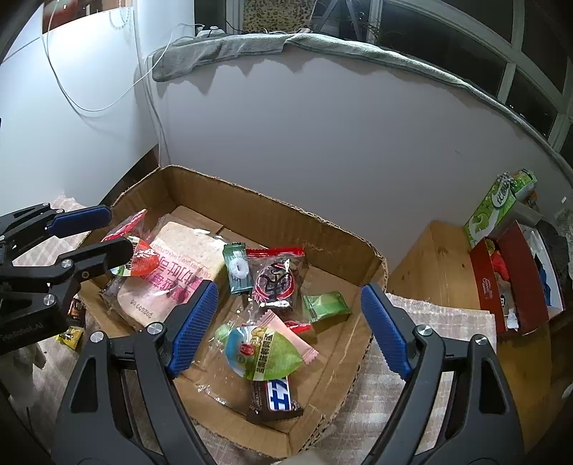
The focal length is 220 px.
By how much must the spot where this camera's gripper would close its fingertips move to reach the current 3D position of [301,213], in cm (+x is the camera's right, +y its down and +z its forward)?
(1.0, -4.7, 5.4)

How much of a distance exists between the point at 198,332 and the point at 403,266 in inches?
32.95

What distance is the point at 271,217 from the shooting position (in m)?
0.20

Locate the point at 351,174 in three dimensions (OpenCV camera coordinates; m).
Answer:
(0.176, -0.141, 0.576)

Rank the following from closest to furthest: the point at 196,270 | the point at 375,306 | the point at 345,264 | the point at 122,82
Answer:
the point at 375,306, the point at 196,270, the point at 345,264, the point at 122,82

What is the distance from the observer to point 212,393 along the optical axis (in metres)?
0.13

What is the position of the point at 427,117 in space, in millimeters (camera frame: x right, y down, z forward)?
(327, -255, 395)

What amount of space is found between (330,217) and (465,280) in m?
0.48

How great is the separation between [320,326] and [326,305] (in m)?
0.02

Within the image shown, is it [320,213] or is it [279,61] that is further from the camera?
[320,213]

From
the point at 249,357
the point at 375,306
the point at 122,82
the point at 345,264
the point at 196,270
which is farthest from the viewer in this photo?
the point at 122,82

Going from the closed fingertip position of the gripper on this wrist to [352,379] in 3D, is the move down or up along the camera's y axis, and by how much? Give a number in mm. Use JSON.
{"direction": "down", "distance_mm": 51}

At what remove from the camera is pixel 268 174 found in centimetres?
64.3

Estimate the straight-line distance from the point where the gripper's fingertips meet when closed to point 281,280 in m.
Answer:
0.04

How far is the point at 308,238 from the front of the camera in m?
0.20

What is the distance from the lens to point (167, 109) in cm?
53.6

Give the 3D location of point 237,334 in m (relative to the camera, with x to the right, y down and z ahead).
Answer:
(-0.033, 0.072, 0.132)

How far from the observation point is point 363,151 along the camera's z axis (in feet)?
1.69

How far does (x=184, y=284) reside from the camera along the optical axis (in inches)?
6.40

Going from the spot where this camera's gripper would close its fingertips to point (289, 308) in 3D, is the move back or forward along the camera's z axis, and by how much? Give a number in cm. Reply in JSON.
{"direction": "forward", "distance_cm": 2.9}

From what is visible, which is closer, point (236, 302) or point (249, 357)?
point (249, 357)

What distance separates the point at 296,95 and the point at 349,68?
141 millimetres

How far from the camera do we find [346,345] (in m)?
0.15

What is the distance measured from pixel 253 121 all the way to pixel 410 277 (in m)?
0.70

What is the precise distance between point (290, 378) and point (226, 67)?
60.0 centimetres

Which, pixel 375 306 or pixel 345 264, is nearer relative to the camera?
pixel 375 306

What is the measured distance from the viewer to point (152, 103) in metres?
0.52
